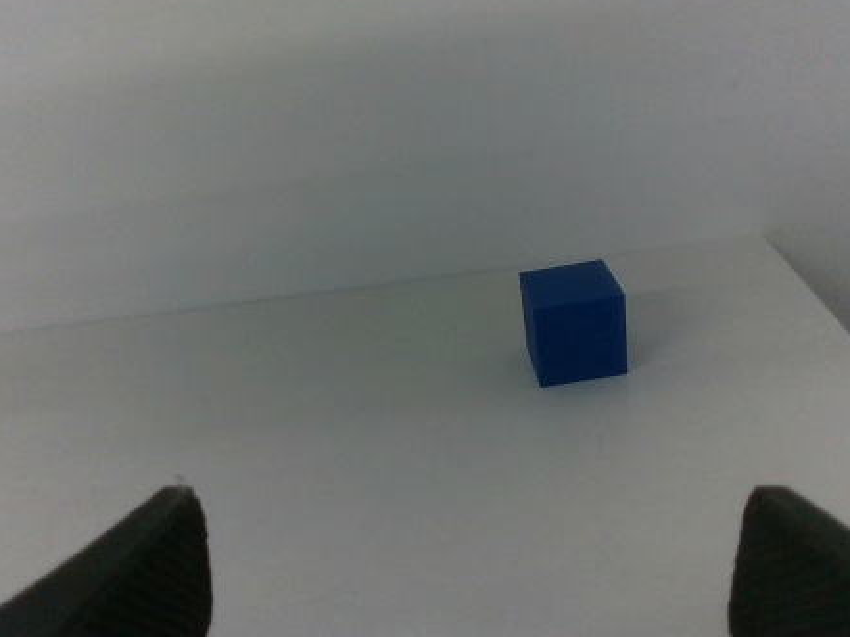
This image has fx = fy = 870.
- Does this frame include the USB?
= no
